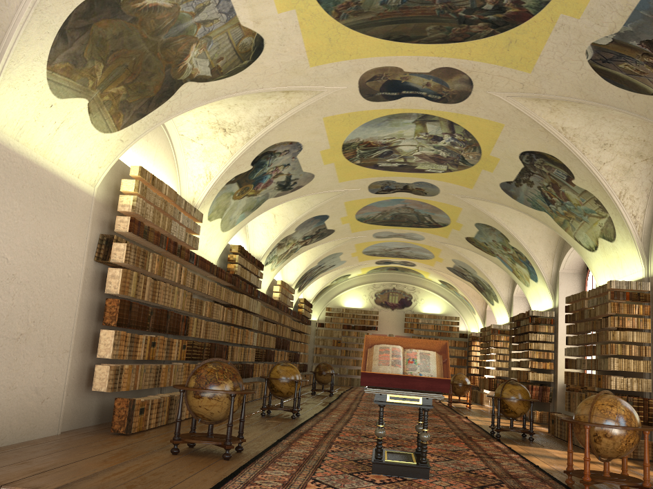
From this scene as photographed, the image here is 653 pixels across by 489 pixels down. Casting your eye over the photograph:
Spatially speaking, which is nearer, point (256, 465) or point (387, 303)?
point (256, 465)

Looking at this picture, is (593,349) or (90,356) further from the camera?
(593,349)

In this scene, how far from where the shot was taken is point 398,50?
11.8m

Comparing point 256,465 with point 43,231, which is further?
point 43,231

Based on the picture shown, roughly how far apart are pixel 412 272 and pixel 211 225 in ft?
78.7

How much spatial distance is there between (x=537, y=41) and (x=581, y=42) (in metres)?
0.74

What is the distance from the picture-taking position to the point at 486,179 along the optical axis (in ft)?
59.2

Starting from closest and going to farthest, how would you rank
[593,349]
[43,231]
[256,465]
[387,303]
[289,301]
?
[256,465]
[43,231]
[593,349]
[289,301]
[387,303]

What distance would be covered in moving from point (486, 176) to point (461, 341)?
22.1m

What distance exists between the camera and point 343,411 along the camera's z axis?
18.8 meters

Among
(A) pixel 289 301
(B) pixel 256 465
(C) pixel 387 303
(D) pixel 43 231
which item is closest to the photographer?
(B) pixel 256 465

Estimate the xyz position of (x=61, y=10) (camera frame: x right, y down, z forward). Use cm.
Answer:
(-339, -299, 784)

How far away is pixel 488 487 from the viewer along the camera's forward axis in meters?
8.27

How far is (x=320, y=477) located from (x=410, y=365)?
1983 millimetres

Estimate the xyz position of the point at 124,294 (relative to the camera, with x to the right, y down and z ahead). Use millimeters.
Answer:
(-3602, 895, 10909)

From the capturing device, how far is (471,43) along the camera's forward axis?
36.9 feet

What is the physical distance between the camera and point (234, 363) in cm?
2022

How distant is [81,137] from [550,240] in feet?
54.1

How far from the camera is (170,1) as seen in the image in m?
8.90

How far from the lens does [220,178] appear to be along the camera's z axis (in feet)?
49.8

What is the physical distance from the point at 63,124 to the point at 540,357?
1745cm

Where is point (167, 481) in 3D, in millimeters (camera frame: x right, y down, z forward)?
(-1863, 2782, 7141)

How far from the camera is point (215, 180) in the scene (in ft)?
49.4
